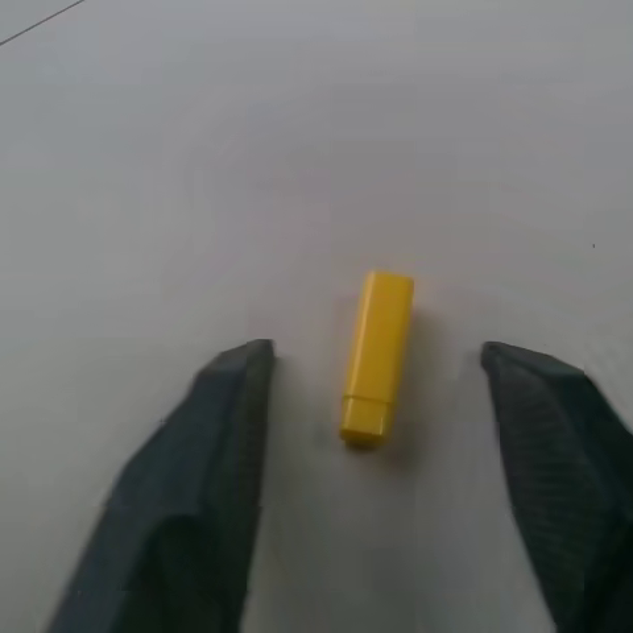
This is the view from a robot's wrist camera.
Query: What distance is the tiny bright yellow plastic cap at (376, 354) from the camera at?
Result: 0.096 m.
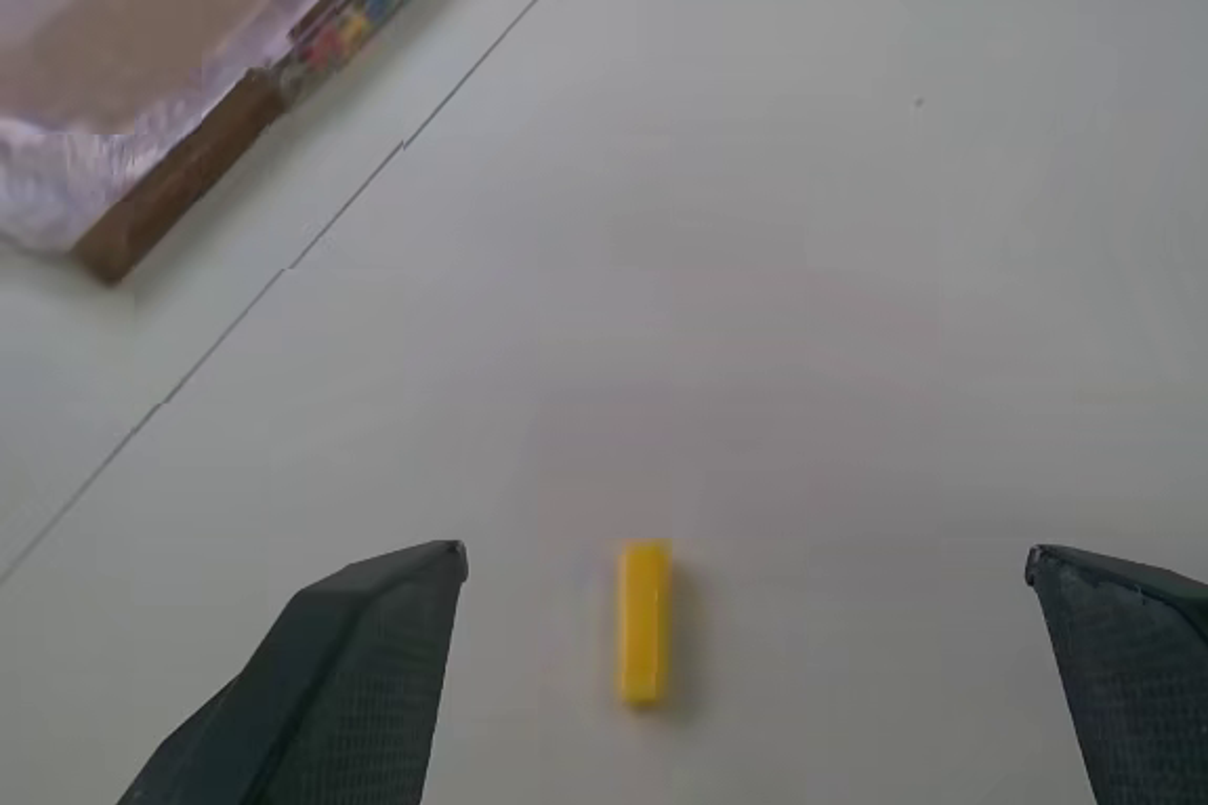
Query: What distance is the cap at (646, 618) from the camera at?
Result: 0.173 m.
